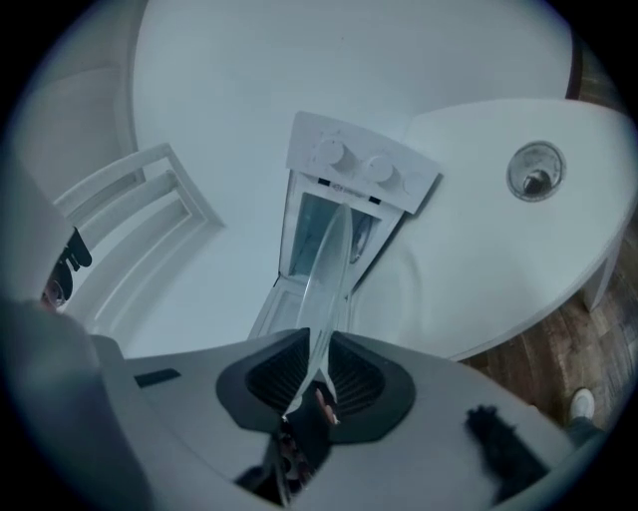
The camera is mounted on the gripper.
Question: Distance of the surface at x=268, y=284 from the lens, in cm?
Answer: Estimated at 71.7 cm.

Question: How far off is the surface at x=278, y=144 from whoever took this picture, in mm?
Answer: It's 512 mm away.

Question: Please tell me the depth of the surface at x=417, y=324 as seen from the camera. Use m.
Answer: That's 0.179 m.

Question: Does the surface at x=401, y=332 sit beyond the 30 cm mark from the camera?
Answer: No.

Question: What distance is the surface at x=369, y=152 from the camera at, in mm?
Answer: Looks like 189 mm.

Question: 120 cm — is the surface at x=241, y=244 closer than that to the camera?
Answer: Yes.

